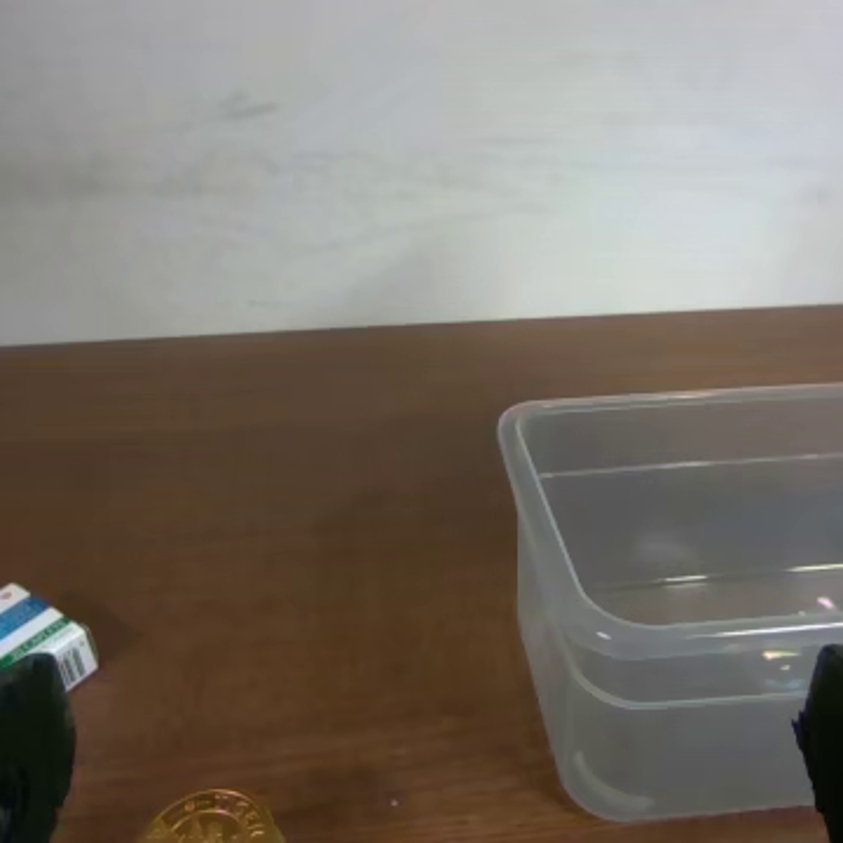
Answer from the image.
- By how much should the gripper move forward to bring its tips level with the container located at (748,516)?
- Approx. 8.7 in.
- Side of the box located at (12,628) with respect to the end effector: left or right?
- Left.
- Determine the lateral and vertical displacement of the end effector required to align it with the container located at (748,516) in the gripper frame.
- Right 5.4 in, down 4.6 in.
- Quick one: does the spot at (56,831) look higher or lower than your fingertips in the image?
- Lower.
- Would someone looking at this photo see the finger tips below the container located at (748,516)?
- Yes.
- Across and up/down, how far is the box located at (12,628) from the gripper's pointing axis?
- Left 6.8 in, down 5.3 in.
